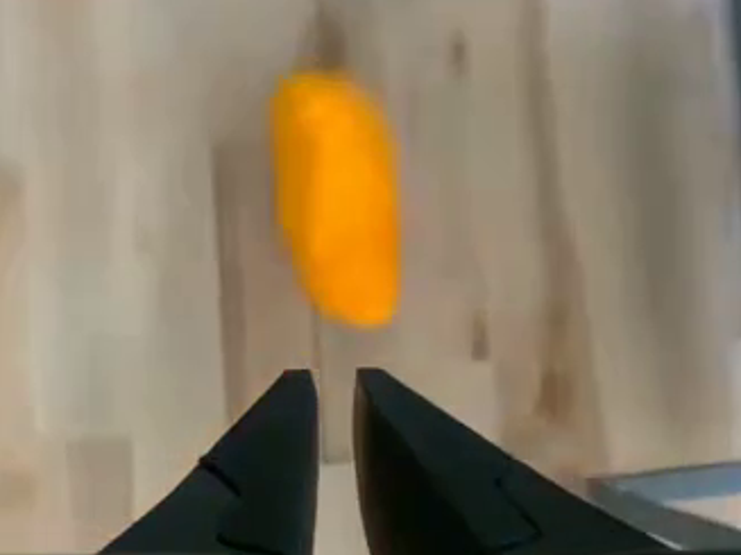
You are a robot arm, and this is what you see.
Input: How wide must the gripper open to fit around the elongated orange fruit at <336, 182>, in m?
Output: Approx. 0.052 m.
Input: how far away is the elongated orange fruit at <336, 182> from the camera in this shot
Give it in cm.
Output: Approx. 31.1 cm.
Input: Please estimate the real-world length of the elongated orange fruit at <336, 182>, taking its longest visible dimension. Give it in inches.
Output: Approx. 4.3 in.
